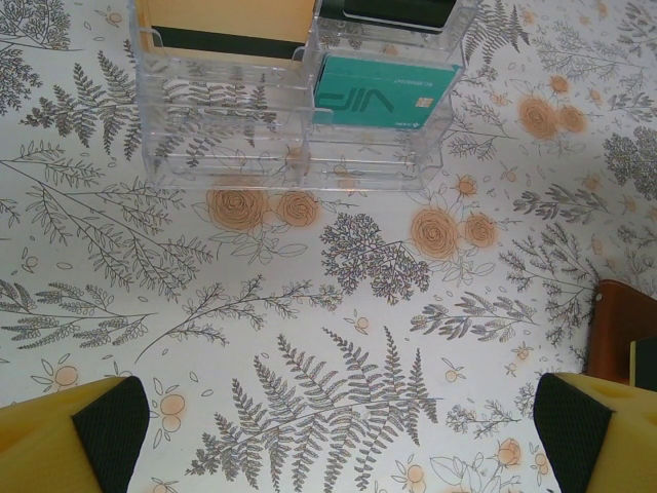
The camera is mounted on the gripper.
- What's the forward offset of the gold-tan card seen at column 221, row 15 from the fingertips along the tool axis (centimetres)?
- About 18 cm.
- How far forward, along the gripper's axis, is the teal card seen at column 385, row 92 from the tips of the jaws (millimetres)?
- 206 mm in the pointing direction.
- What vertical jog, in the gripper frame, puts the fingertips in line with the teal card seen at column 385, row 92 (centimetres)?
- Shift 5 cm up.
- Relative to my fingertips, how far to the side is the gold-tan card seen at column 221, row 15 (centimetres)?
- Maybe 6 cm to the left.
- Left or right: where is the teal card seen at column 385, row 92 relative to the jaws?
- right
